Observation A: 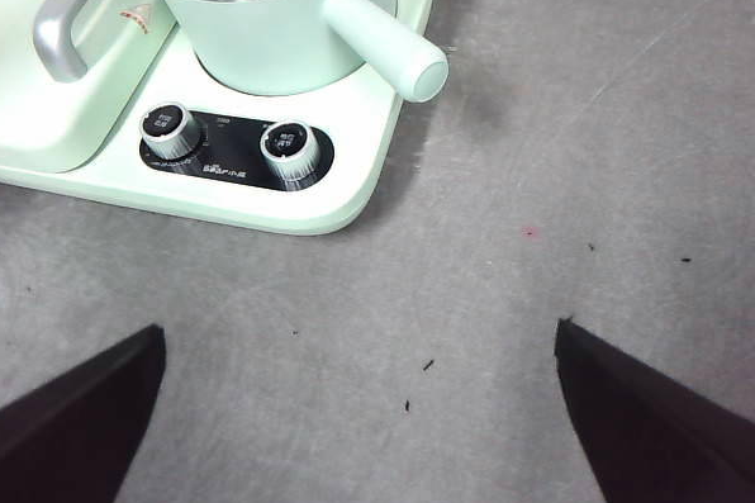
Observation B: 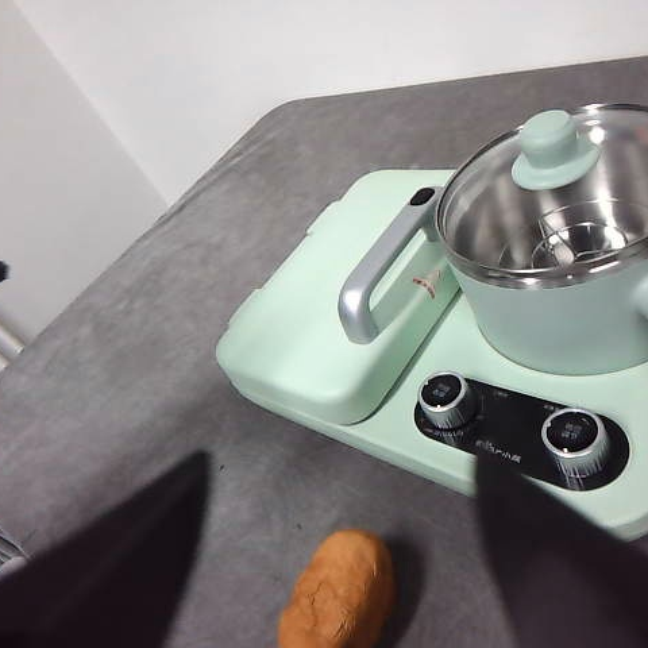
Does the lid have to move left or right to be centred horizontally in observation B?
Left
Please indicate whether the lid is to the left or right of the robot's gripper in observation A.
Left
